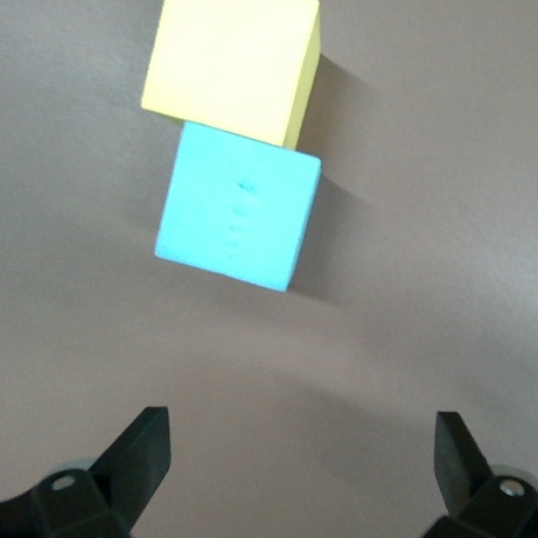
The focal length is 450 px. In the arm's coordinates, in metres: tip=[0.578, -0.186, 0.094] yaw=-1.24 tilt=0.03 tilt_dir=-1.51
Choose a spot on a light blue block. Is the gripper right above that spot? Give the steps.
Light blue block: pixel (240, 194)
Spot straight below the gripper: (309, 353)
Error right in the picture ≈ -0.026 m
Error up in the picture ≈ 0.088 m
Picture right, in the arm's axes = (cos(yaw), sin(yaw)) = (cos(-1.24), sin(-1.24)) = (0.325, -0.946)
Picture up, in the arm's axes = (-sin(yaw), cos(yaw)) = (0.946, 0.325)
Move = error right · picture right + error up · picture up = -0.026 · (0.325, -0.946) + 0.088 · (0.946, 0.325) = (0.075, 0.053) m
Target = tip + move = (0.578, -0.186) + (0.075, 0.053) = (0.653, -0.133) m
Length of the move = √(0.075² + 0.053²) = 0.092 m
Lined up (within 0.02 m)? 0.092 ≥ 0.02, so no
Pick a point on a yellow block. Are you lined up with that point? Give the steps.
Yellow block: pixel (232, 65)
Spot straight below the gripper: (309, 353)
Error right in the picture ≈ -0.026 m
Error up in the picture ≈ 0.140 m
Picture right, in the arm's axes = (cos(yaw), sin(yaw)) = (cos(-1.24), sin(-1.24)) = (0.325, -0.946)
Picture up, in the arm's axes = (-sin(yaw), cos(yaw)) = (0.946, 0.325)
Move = error right · picture right + error up · picture up = -0.026 · (0.325, -0.946) + 0.140 · (0.946, 0.325) = (0.124, 0.070) m
Target = tip + move = (0.578, -0.186) + (0.124, 0.070) = (0.702, -0.116) m
Length of the move = √(0.124² + 0.070²) = 0.142 m
Lined up (within 0.02 m)? 0.142 ≥ 0.02, so no
